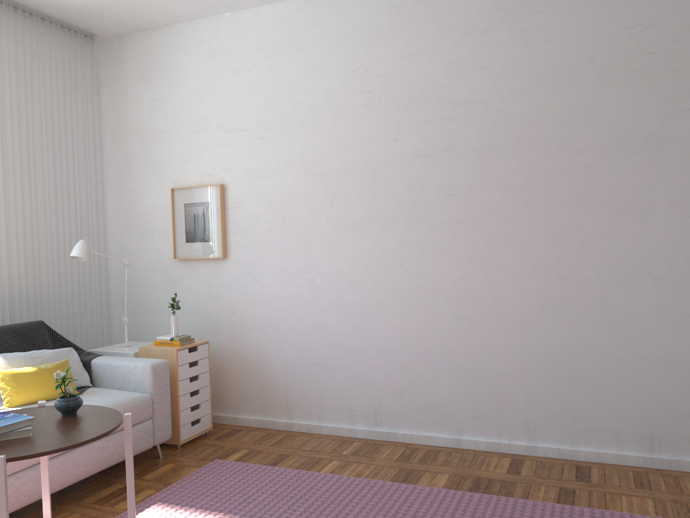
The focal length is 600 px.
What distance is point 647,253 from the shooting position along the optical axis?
127 inches

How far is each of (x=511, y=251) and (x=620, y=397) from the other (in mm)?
1000

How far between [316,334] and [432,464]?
114 centimetres

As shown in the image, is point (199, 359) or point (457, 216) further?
point (199, 359)

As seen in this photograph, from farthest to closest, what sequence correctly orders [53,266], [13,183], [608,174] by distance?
[53,266], [13,183], [608,174]

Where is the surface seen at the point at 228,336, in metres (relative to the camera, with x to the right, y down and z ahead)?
(-0.83, 0.48, 4.29)

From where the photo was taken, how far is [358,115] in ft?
12.6

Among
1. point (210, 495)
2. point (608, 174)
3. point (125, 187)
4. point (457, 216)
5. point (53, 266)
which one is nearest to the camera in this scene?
point (210, 495)

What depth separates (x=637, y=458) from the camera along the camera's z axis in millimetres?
3270

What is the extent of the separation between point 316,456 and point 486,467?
1.00 meters

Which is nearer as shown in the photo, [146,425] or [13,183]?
[146,425]

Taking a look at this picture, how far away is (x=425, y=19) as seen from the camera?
363 cm

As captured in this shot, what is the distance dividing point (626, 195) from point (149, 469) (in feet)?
10.1

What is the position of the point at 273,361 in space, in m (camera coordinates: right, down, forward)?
(-0.50, 0.64, 4.16)

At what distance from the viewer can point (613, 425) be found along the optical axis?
10.9ft

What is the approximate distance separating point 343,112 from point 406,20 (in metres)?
0.67

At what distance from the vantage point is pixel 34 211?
4008mm

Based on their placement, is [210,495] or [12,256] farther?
[12,256]

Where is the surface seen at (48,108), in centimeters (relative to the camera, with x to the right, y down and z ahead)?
(-204, -111, 412)

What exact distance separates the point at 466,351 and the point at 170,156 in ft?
8.38

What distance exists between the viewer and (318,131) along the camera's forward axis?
3944mm

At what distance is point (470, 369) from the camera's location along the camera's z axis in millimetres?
3623

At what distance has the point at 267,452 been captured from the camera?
12.1 ft
